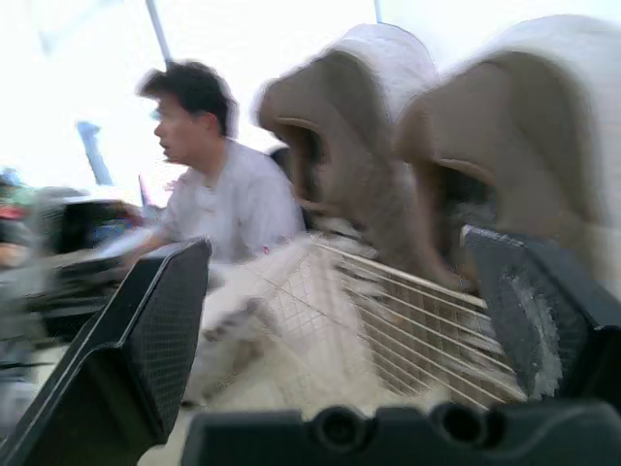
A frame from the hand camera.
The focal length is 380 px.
Could you tell me how far apart point (323, 146) and point (373, 403) really are? -> 0.264 metres
Say which is more distant from the camera: point (473, 62) or point (289, 338). -> point (289, 338)
I'd like to know which is nearer the camera: point (323, 146) or point (397, 140). -> point (397, 140)
